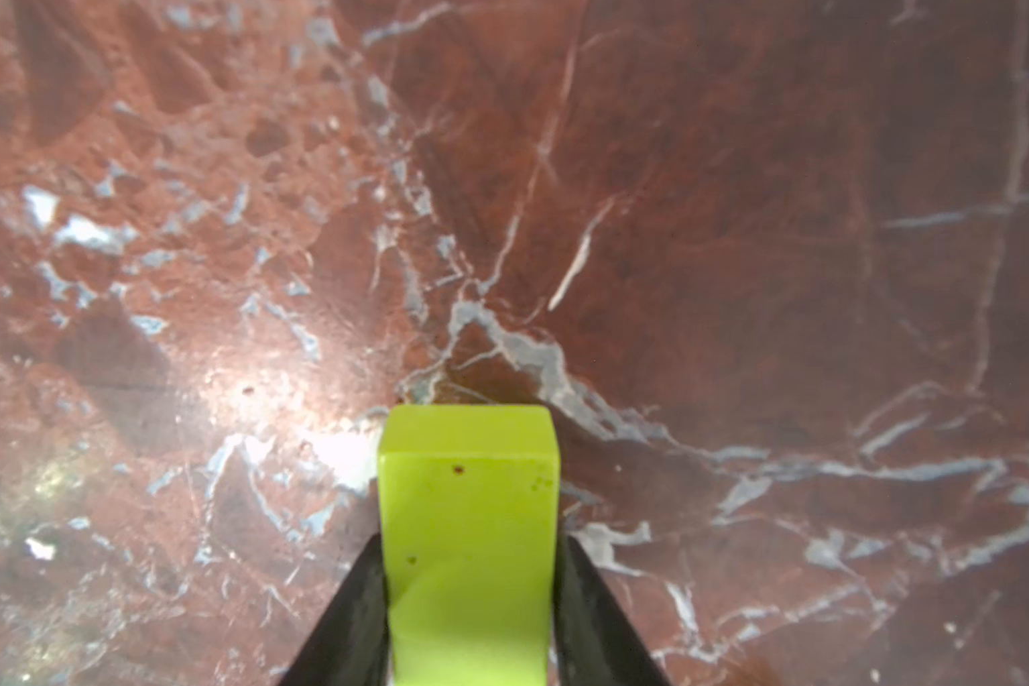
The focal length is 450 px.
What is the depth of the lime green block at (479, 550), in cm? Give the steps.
True span ≈ 3.0 cm
Edge pixels: (383, 550), (554, 551)
Apparent span = √((554 − 383)² + (551 − 550)²) = 171 px
Depth = focal length × true span / apparent span = 450 × 3.0 / 171 = 7.9 cm
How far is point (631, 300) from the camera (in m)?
0.081
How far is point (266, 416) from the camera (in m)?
0.088
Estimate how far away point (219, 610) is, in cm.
10.2
